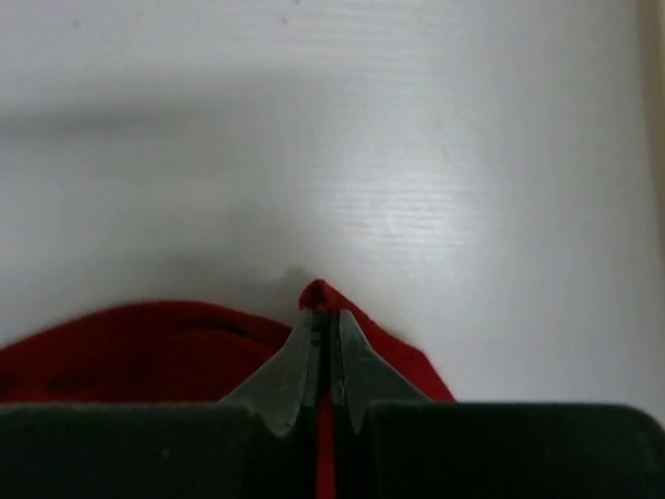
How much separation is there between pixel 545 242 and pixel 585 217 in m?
0.018

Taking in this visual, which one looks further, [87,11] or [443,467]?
[87,11]

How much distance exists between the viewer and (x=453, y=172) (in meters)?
0.172

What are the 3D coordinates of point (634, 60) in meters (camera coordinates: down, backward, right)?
(-0.068, -0.174, 0.109)

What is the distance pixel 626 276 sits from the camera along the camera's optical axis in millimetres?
184

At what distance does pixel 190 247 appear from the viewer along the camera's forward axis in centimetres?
16.6

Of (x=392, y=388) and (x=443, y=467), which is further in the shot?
(x=392, y=388)

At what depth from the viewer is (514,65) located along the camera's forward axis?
0.557 feet

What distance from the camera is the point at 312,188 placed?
16.8 centimetres

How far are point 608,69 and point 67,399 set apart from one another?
218mm

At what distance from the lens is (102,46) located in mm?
155

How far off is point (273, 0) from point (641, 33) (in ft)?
0.430

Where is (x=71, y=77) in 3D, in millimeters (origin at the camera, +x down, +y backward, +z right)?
(-55, -155, -84)

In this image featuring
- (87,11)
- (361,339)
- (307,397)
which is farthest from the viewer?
(87,11)

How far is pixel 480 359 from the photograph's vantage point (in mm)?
182

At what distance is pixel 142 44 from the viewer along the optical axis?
15.6 cm

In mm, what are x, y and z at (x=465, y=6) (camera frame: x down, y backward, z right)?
(-83, -166, 46)

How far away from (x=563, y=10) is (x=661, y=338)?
129 millimetres

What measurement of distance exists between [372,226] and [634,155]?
10.1 centimetres

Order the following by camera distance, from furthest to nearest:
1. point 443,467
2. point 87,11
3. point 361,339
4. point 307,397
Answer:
point 87,11, point 361,339, point 307,397, point 443,467

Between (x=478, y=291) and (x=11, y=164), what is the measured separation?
164 mm

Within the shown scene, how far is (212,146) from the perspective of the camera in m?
0.163

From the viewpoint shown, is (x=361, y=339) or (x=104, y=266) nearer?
(x=361, y=339)
